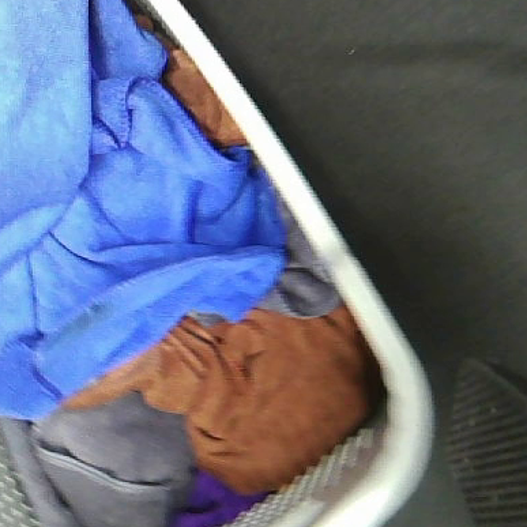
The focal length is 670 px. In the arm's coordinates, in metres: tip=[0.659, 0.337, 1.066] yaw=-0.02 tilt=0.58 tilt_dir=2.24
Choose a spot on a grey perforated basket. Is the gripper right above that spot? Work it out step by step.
Grey perforated basket: at (356, 298)
Where the gripper would land: (378, 320)
Gap right in the image ≈ 0.010 m, after correcting for the viewing angle (in raw pixels, the point is left of the landing spot)
Gap up in the image ≈ 0.017 m
Image right, in the arm's axes = (cos(yaw), sin(yaw)) = (cos(-0.02), sin(-0.02)) = (1.000, -0.020)
Image up, in the arm's axes = (-sin(yaw), cos(yaw)) = (0.020, 1.000)
Move = gap right × image right + gap up × image up = 0.010 × (1.000, -0.020) + 0.017 × (0.020, 1.000) = (0.010, 0.017) m
Target = tip + move = (0.659, 0.337) + (0.010, 0.017) = (0.669, 0.354) m
Length of the move = √(0.010² + 0.017²) = 0.01972 m
Lined up (within 0.02 m)? 0.01972 < 0.02, so yes
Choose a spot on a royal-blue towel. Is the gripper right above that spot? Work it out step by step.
Royal-blue towel: at (75, 195)
Where the gripper would land: (378, 320)
Gap right in the image ≈ -0.173 m
Gap up in the image ≈ 0.077 m
Image right, in the arm's axes = (cos(yaw), sin(yaw)) = (cos(-0.02), sin(-0.02)) = (1.000, -0.020)
Image up, in the arm's axes = (-sin(yaw), cos(yaw)) = (0.020, 1.000)
Move = gap right × image right + gap up × image up = -0.173 × (1.000, -0.020) + 0.077 × (0.020, 1.000) = (-0.171, 0.080) m
Target = tip + move = (0.659, 0.337) + (-0.171, 0.080) = (0.488, 0.417) m
Length of the move = √((-0.171)² + 0.080²) = 0.189 m
Lined up (within 0.02 m)? 0.189 ≥ 0.02, so no
